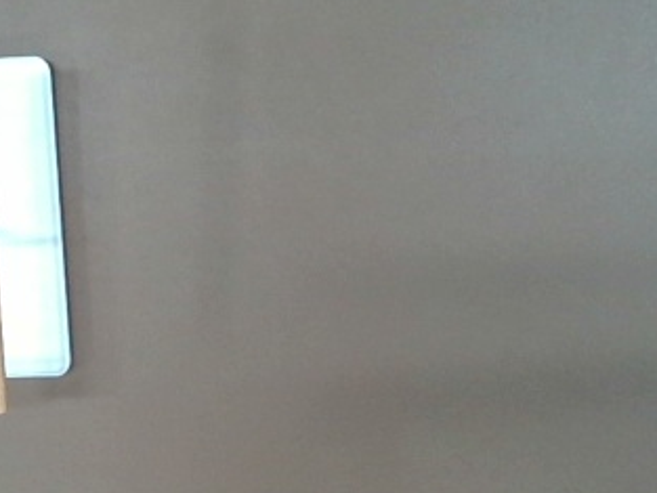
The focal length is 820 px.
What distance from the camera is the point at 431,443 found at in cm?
64.7

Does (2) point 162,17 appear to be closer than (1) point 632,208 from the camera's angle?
Yes

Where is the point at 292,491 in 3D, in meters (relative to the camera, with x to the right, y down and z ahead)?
(-0.028, 0.195, 0.637)

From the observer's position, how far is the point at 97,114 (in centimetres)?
59.6

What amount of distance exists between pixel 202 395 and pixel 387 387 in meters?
0.14

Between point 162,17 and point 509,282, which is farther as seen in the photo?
point 509,282

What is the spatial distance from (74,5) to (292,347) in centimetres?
30.1

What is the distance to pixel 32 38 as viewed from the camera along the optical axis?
1.924 ft

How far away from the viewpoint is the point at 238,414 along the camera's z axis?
627 millimetres

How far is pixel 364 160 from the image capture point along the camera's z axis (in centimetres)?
62.3

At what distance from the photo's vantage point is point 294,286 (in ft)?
2.05

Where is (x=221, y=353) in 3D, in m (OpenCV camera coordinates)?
(-0.083, 0.083, 0.621)

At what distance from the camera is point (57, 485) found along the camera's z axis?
24.16 inches

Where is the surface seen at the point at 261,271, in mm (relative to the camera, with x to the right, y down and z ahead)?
(-52, 20, 620)

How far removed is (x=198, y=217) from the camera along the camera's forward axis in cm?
61.1

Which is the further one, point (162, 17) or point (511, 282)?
point (511, 282)

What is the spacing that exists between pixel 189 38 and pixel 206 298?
0.630 feet

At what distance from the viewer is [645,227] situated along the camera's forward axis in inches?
25.70

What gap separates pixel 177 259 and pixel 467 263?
21.9 centimetres

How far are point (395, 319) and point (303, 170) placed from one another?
0.438 feet

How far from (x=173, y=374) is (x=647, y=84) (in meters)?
0.41
